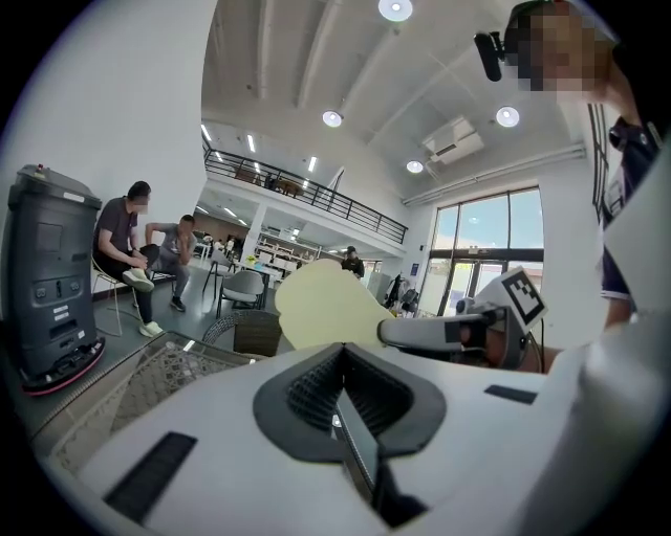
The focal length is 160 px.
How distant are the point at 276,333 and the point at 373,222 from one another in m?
5.433

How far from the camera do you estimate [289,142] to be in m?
4.658

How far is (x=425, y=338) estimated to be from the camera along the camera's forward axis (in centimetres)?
12.5

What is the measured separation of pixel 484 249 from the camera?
3.355 m

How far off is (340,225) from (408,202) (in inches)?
124.24

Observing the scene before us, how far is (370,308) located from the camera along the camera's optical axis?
0.168 m

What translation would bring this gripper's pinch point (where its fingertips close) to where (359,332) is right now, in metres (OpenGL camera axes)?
(0.015, -0.014, -0.047)

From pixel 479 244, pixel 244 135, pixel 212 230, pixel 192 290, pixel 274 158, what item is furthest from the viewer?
pixel 212 230

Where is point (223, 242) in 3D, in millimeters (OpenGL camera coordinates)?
(-5466, 1223, -6613)

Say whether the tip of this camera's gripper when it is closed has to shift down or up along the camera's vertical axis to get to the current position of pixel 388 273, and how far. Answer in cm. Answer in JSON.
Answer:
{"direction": "down", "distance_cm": 19.7}

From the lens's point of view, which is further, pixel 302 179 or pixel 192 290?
pixel 302 179

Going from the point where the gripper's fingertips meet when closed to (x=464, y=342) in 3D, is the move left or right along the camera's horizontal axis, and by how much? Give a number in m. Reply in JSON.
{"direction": "right", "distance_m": 0.108}

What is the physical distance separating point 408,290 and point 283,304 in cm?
521.5

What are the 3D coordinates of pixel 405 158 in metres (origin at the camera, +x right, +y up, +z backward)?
(2.424, 3.921, -4.749)

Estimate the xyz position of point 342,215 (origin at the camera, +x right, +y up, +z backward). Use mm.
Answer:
(167, 1814, -5276)

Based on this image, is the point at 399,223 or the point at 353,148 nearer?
the point at 353,148

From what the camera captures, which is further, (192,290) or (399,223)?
(399,223)

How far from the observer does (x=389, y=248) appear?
5685 mm

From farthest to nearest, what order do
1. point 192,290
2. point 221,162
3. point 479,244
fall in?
point 221,162 → point 479,244 → point 192,290

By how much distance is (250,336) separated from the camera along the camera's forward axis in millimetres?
799

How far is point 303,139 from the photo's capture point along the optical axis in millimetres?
4524

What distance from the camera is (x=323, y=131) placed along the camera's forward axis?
4477 mm

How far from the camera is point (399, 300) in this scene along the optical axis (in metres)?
4.892

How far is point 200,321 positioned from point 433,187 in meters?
6.908

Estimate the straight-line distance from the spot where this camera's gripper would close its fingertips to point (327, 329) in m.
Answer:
0.055

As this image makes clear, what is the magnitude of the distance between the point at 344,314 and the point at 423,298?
5599mm

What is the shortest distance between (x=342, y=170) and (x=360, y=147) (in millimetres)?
1124
